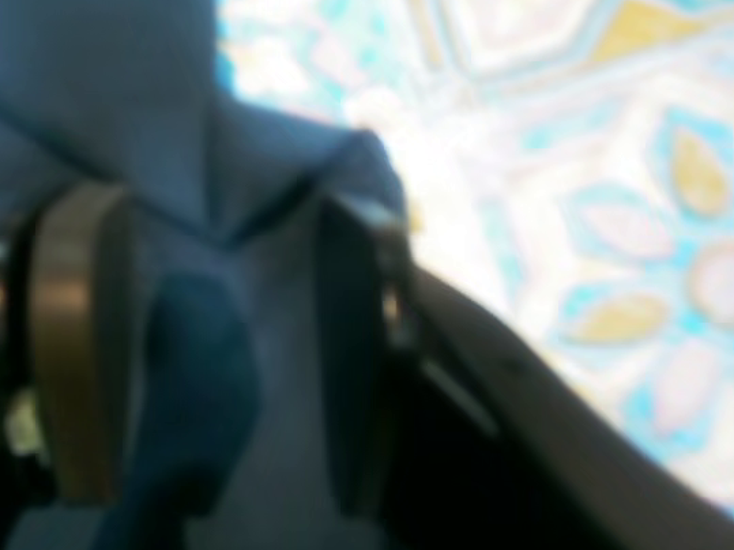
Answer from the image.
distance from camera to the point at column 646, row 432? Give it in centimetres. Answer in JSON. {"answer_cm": 14.6}
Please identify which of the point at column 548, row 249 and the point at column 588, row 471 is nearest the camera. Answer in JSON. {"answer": "point at column 588, row 471"}
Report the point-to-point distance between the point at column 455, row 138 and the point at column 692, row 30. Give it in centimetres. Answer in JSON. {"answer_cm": 5.0}
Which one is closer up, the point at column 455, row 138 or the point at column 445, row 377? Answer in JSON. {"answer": "point at column 445, row 377"}
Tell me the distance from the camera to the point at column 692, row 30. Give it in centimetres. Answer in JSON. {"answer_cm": 16.4}
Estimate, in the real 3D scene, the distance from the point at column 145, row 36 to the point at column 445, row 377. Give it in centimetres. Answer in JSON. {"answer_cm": 9.6}
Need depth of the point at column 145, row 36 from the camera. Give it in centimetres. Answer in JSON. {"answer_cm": 14.1}
